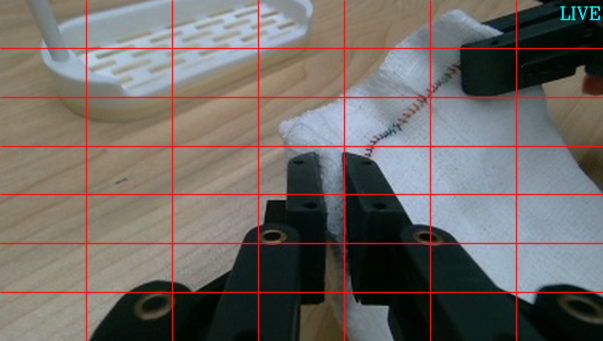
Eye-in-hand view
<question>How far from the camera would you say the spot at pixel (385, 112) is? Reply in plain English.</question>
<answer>The distance from the camera to the spot at pixel (385, 112) is 141 mm.</answer>
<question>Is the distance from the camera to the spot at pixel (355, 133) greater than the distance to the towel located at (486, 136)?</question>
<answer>No</answer>
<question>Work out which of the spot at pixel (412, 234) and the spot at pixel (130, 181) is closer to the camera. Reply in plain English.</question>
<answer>From the camera's viewpoint, the closer of the spot at pixel (412, 234) and the spot at pixel (130, 181) is the spot at pixel (412, 234).</answer>
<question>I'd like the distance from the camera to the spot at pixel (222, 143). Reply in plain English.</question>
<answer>The scene depth at the spot at pixel (222, 143) is 179 mm.</answer>
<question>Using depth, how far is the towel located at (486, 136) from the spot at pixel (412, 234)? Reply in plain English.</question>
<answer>The vector from the towel located at (486, 136) to the spot at pixel (412, 234) has a length of 100 mm.</answer>
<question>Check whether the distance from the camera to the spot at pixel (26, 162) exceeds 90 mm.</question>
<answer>Yes</answer>
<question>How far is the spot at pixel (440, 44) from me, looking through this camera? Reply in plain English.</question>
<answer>The spot at pixel (440, 44) appears at a camera distance of 150 mm.</answer>
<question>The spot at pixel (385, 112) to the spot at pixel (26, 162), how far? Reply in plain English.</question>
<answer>Measured point to point, the spot at pixel (385, 112) and the spot at pixel (26, 162) are 160 mm apart.</answer>
